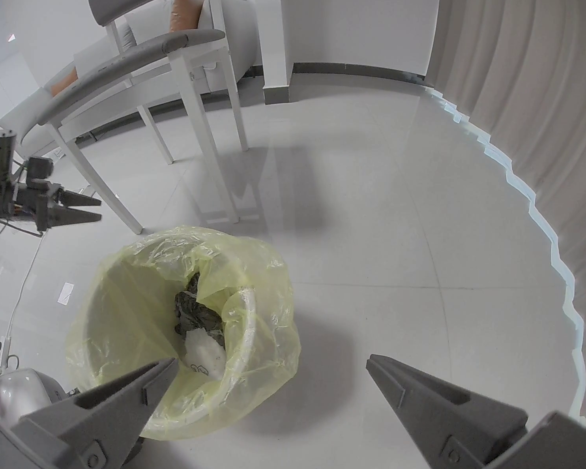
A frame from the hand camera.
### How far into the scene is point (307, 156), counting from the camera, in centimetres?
73.2 centimetres.

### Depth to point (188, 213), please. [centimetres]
58.9 centimetres.

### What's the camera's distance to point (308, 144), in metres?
0.782 metres.

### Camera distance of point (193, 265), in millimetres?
234 millimetres.

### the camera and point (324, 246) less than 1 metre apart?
Yes.

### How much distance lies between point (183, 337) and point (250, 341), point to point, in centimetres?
24.8 centimetres.

